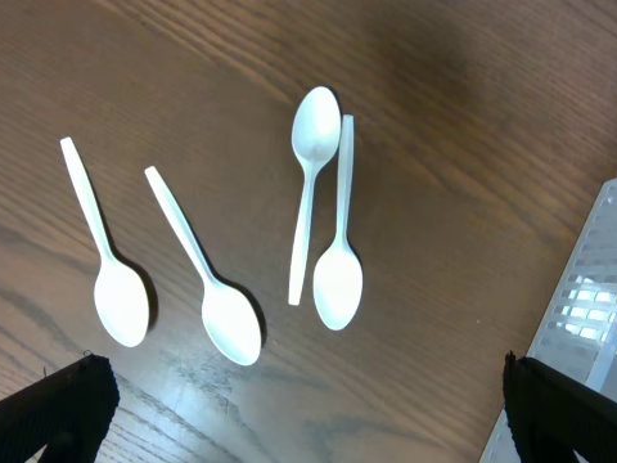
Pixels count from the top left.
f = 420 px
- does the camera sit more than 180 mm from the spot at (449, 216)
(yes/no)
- yes
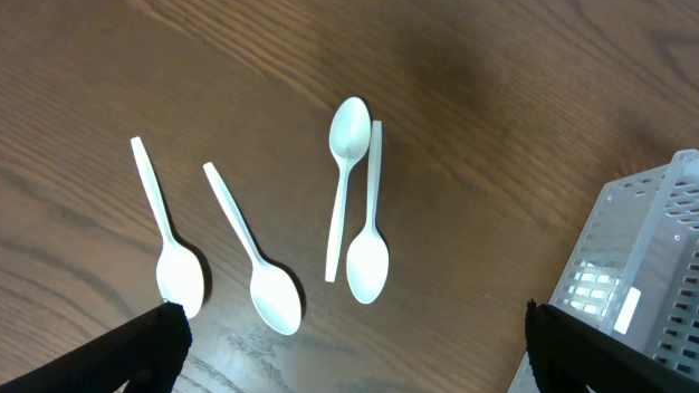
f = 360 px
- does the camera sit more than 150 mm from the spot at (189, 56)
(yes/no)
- yes
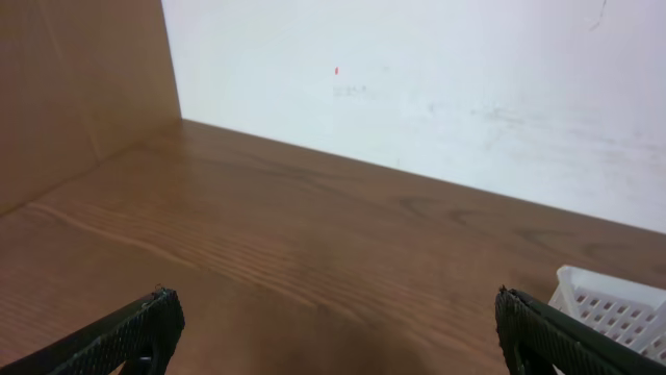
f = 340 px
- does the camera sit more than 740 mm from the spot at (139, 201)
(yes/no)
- no
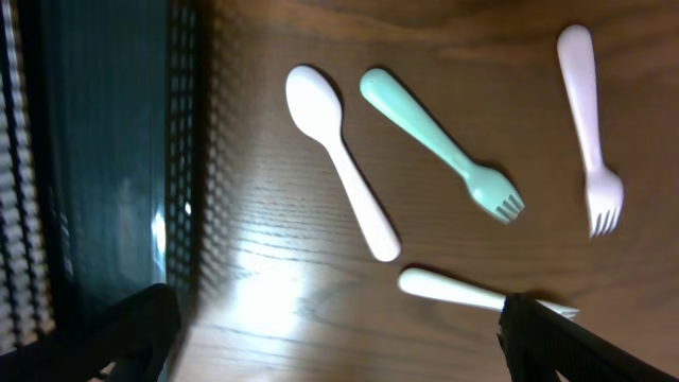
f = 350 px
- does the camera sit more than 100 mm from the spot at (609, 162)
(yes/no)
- yes
